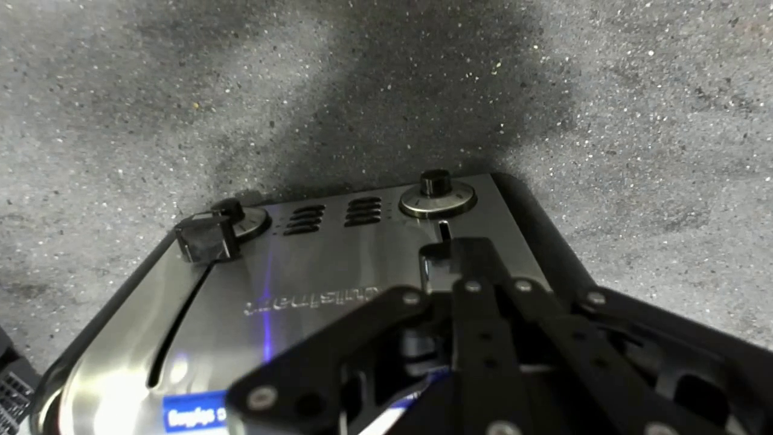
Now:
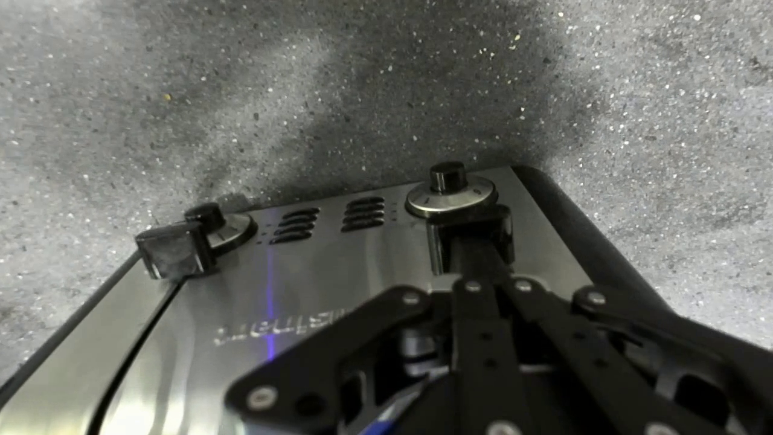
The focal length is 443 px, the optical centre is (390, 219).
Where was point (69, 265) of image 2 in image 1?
[100, 248]
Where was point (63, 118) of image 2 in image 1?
[103, 121]
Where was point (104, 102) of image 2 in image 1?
[140, 108]
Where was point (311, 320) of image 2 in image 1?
[322, 297]
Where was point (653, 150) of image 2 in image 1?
[614, 163]
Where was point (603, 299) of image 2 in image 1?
on the gripper
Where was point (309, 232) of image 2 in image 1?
[317, 226]
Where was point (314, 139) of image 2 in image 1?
[321, 145]
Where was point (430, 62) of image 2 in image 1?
[423, 83]
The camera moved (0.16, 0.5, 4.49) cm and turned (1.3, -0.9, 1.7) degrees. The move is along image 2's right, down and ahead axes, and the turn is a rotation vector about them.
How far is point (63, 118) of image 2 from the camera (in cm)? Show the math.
Match in image 1: (103, 121)
Lens distortion: small
Corrected for the turn = (103, 121) rotated by (-1.3, 0.9, -1.7) degrees = (111, 141)
Shift in x = 111 - 63 = 48 px
Pixels from centre = 111 - 390 = -279 px
Depth = (focal length * move right - pixels from centre * move ahead) / shift = (443 * 0.16 - (-279) * 4.49) / 48 = (70.88 - (-1252.71)) / 48 = 1323.59 / 48 = 27.6 cm
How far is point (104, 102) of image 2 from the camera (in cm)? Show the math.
Match in image 1: (140, 108)
Lens distortion: small
Corrected for the turn = (140, 108) rotated by (-1.3, 0.9, -1.7) degrees = (147, 127)
Shift in x = 147 - 104 = 43 px
Pixels from centre = 147 - 390 = -243 px
Depth = (focal length * move right - pixels from centre * move ahead) / shift = (443 * 0.16 - (-243) * 4.49) / 43 = (70.88 - (-1091.07)) / 43 = 1161.95 / 43 = 27.0 cm
